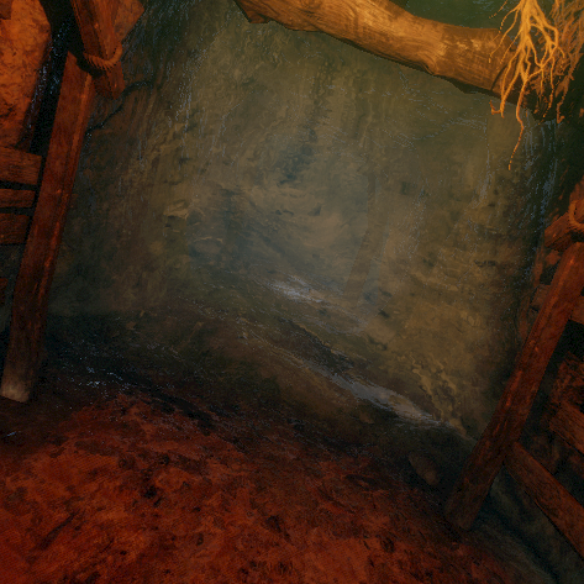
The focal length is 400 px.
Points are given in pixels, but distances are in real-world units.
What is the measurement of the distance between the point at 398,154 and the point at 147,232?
6.56 metres

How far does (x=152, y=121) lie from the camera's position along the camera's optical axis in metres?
5.54

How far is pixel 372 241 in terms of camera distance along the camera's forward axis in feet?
39.3

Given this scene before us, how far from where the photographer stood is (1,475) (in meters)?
2.66

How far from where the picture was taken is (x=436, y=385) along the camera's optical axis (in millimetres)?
6057

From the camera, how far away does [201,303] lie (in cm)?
806

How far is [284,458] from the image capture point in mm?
3781

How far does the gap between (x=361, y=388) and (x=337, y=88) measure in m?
4.99

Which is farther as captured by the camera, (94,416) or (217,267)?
(217,267)

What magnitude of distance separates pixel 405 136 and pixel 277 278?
633 centimetres

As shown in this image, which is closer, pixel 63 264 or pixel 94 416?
pixel 94 416

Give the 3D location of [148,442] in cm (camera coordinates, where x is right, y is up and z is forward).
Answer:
(-119, -125, 331)

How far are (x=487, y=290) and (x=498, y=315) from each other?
0.44m

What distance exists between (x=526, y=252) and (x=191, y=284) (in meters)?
6.33

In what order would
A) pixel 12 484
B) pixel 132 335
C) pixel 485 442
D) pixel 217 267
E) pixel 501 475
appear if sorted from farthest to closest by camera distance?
pixel 217 267 > pixel 132 335 > pixel 501 475 > pixel 485 442 > pixel 12 484

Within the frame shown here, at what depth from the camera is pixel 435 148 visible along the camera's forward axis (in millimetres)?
8177

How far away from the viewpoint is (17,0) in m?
2.69

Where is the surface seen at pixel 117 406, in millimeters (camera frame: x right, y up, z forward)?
(-1618, -1068, 3713)

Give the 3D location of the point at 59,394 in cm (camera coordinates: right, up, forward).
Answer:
(-218, -96, 375)

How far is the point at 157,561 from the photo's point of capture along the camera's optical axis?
2.39 m

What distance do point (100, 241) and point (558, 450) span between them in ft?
19.6

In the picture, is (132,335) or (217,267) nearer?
(132,335)

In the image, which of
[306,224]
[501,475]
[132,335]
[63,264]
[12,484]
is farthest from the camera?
[306,224]
